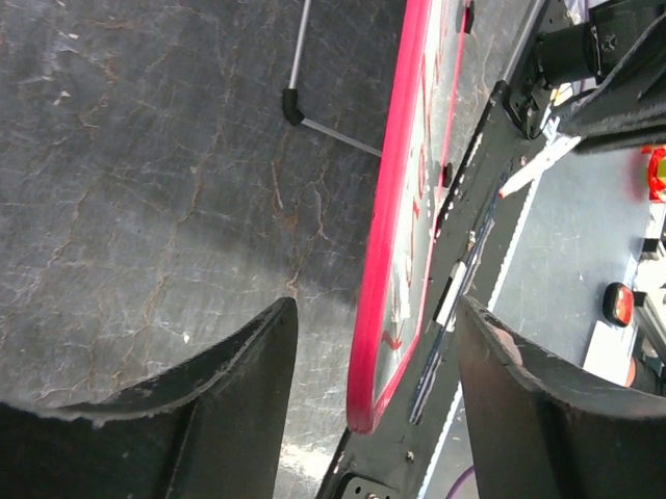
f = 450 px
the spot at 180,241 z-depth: 29 cm
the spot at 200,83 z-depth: 29 cm
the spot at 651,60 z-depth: 23 cm
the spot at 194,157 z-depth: 29 cm
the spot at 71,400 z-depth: 26 cm
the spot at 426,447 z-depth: 43 cm
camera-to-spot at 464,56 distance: 45 cm
